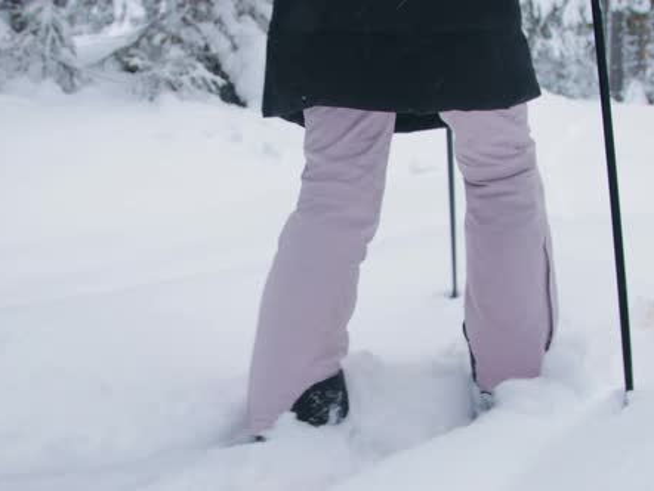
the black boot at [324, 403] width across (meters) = 0.11
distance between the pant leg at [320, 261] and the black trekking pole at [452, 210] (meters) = 0.73
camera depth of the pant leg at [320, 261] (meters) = 1.85
